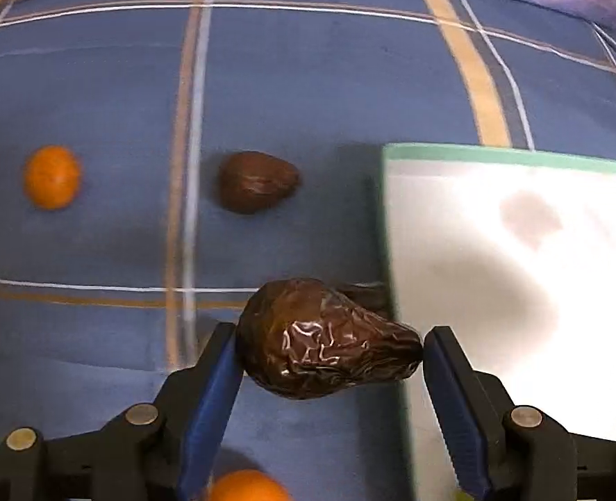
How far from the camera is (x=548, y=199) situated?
10.45 inches

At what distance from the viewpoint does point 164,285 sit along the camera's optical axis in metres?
0.214

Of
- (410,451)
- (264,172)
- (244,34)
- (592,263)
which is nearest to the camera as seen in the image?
(410,451)

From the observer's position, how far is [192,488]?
6.8 centimetres

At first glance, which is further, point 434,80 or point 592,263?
point 434,80

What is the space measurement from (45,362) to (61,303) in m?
0.033

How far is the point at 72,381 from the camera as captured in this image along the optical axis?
0.616 ft

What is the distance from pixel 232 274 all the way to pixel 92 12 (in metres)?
0.250

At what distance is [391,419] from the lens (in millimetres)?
205

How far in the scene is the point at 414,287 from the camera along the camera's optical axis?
229 millimetres

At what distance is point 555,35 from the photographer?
349mm

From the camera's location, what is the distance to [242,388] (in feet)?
0.660

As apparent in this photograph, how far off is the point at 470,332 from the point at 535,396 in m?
0.059

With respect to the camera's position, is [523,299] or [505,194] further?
[505,194]

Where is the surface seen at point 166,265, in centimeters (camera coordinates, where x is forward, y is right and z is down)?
(21.7, -7.5, 0.9)

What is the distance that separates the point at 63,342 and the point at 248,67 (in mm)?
208

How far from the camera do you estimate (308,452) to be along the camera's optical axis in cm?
19.4

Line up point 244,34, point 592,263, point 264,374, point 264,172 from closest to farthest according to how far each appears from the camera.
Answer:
1. point 264,374
2. point 264,172
3. point 592,263
4. point 244,34

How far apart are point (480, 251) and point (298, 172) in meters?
0.118

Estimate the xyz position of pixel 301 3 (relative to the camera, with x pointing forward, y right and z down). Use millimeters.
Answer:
(302, -7, -198)

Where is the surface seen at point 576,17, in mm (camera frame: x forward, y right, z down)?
(374, 317, -272)

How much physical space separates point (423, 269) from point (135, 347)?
0.161m
